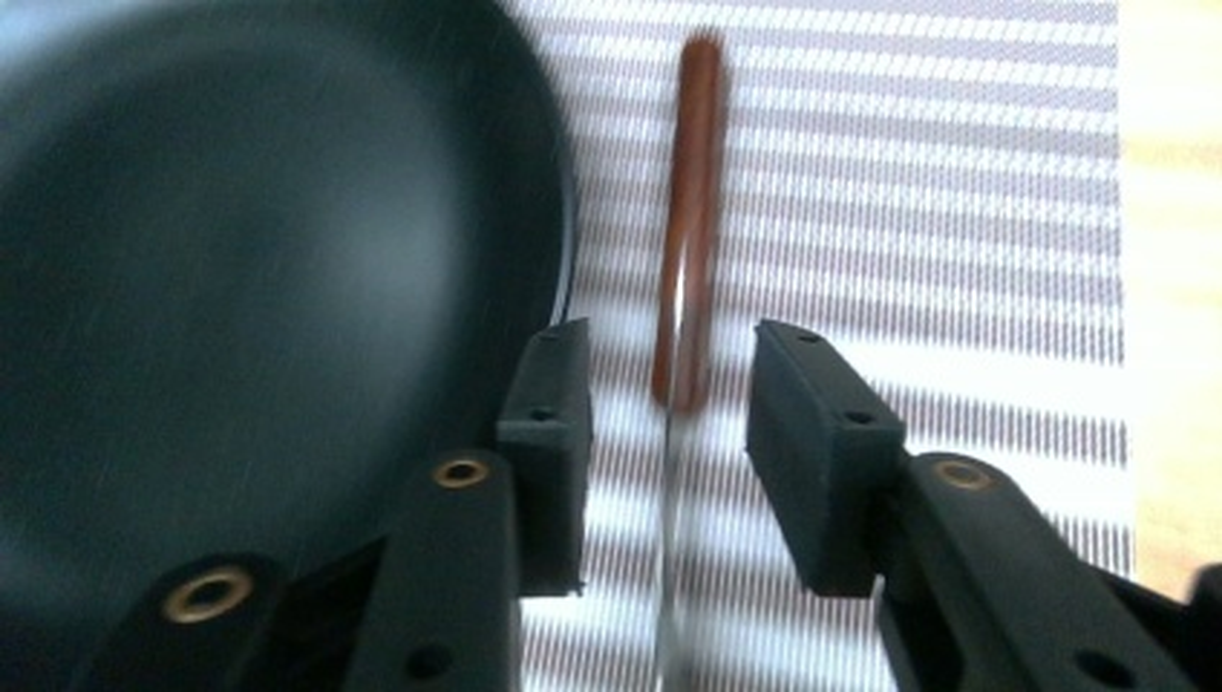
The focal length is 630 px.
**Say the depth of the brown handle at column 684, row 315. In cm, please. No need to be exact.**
Approx. 15cm

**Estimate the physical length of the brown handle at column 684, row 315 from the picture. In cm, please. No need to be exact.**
Approx. 10cm

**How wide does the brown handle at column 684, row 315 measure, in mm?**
Approx. 12mm

